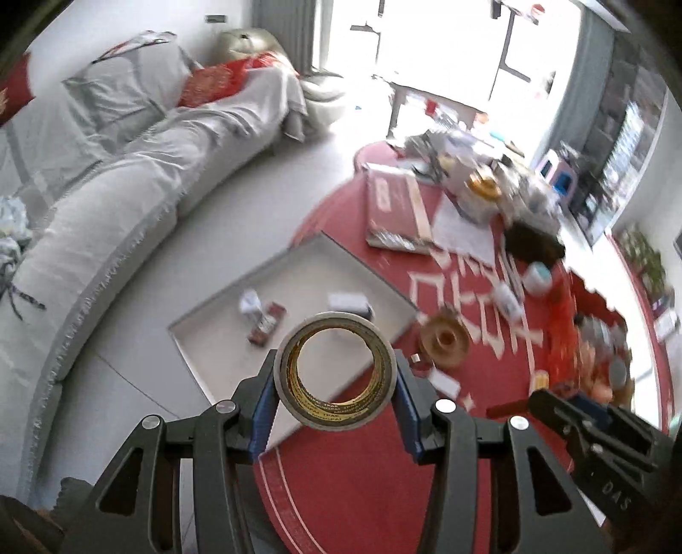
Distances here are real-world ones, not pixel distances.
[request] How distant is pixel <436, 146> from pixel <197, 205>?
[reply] approximately 1147 millimeters
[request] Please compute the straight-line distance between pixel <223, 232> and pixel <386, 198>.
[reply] approximately 825 millimeters
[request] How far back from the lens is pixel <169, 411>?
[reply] approximately 622 millimeters
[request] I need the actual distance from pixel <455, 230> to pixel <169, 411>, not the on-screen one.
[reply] approximately 916 millimeters
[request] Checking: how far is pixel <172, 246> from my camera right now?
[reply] approximately 1003 millimeters
